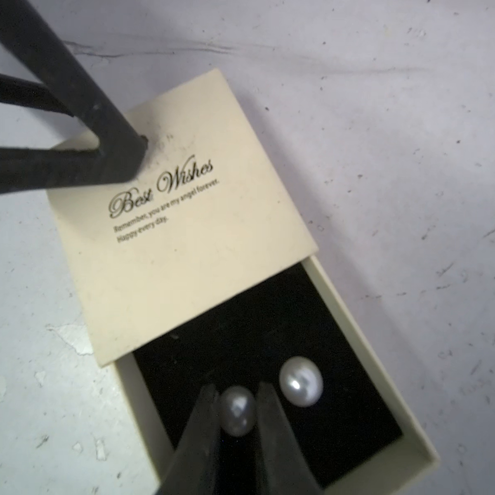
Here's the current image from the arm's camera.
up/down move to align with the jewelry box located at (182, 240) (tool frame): 4.4 cm up
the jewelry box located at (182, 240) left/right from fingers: 1.9 cm left
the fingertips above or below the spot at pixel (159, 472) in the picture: above
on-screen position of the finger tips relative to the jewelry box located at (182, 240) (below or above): below
